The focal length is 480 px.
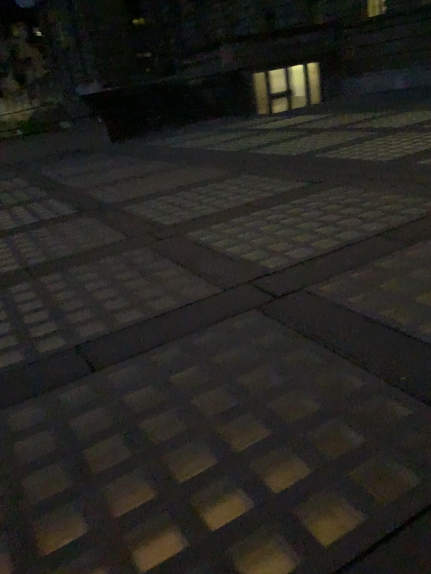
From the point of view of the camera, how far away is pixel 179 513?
174cm

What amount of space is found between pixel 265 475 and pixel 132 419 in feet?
2.40

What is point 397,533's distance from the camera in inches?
60.1

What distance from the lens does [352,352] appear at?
2.53 metres

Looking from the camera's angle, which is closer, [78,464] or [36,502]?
[36,502]

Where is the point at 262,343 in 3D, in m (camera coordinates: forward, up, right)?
(2.78, -0.36, 0.28)

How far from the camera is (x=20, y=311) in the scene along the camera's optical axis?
3652 millimetres

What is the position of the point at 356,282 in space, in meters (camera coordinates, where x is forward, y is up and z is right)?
(3.30, -0.01, 0.98)

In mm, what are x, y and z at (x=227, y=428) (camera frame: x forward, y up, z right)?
(2129, -658, 55)

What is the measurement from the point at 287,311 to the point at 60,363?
4.72 ft

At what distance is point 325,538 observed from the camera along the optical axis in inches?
61.3

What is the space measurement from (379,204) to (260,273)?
1906 mm

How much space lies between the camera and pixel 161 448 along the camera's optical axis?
2.08 m

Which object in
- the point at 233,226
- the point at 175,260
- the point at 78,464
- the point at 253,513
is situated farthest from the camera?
the point at 233,226

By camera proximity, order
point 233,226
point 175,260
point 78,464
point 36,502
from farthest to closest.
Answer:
point 233,226 > point 175,260 > point 78,464 > point 36,502

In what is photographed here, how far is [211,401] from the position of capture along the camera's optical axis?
232 centimetres

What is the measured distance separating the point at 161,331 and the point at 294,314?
2.80 ft

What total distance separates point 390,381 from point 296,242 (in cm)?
217

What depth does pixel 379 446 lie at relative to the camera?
1.89 meters

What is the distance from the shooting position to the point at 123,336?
308 cm

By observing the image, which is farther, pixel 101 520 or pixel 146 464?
pixel 146 464

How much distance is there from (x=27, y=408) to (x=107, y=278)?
5.73ft
